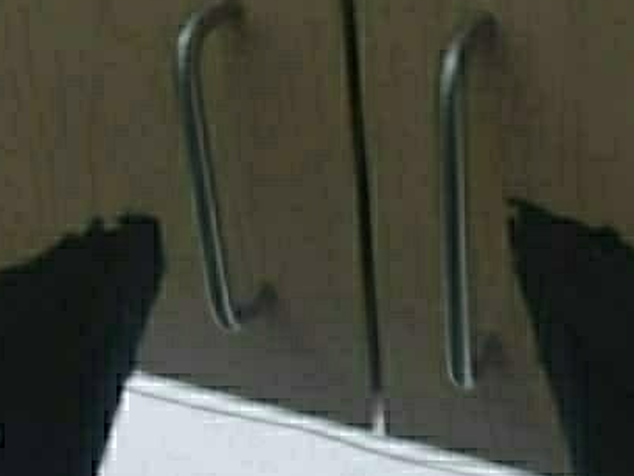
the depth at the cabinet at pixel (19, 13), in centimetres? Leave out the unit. 34.8
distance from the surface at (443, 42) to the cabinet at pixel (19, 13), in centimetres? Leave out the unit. 15.3
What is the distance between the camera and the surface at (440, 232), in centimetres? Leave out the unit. 32.2
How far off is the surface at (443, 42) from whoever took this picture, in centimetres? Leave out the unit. 28.9
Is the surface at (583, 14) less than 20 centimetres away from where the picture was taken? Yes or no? No.
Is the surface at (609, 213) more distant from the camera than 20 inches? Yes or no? No.
